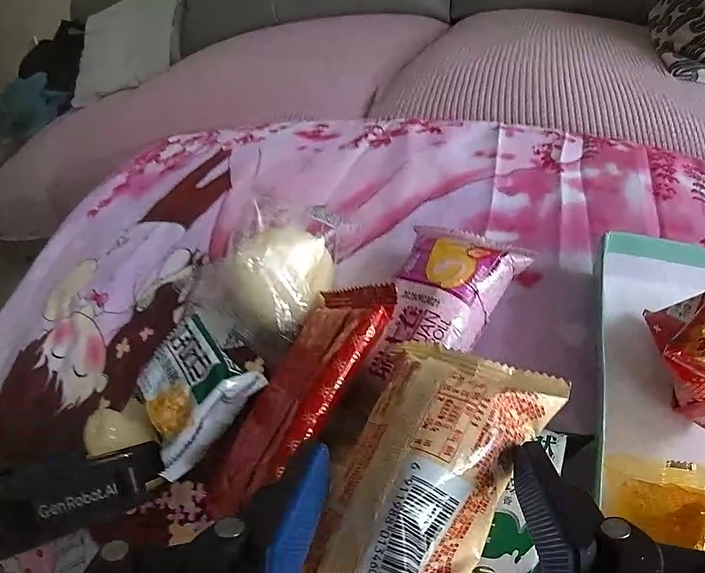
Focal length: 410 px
> Nearer to camera: point [351, 219], or point [254, 172]?
point [351, 219]
> Relative to the camera, is point [301, 423] nearer than point [195, 448]? Write 1 for yes and 0 for no.
1
> What depth would a depth sensor at the camera report for point [272, 488] (centimetres)? Don't use digits.
nine centimetres
> As seen in the photo, which lies farther from the camera: point [586, 71] or point [137, 273]?
point [586, 71]
> what's the real distance point [272, 488] to point [254, 172]
(Unit: centimetres) Don't use digits.
twenty-nine centimetres
> Find the distance between point [137, 273] and point [586, 71]. (Unit: centimetres) Don't use digits.
forty-eight centimetres
